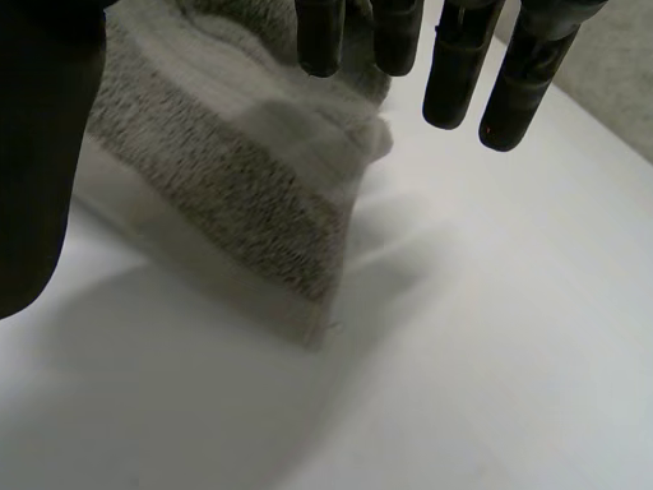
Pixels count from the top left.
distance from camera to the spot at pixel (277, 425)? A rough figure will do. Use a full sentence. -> The estimated depth of the spot at pixel (277, 425) from the camera is 22 cm.
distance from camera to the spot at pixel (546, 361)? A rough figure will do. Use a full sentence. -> The estimated depth of the spot at pixel (546, 361) from the camera is 31 cm.
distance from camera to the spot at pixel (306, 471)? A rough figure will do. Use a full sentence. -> The estimated depth of the spot at pixel (306, 471) from the camera is 22 cm.
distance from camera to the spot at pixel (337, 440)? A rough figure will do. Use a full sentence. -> The estimated depth of the spot at pixel (337, 440) from the camera is 23 cm.
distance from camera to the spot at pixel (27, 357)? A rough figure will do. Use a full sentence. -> The estimated depth of the spot at pixel (27, 357) from the camera is 20 cm.
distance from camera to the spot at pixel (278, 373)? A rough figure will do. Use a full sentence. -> The estimated depth of the spot at pixel (278, 373) from the camera is 24 cm.
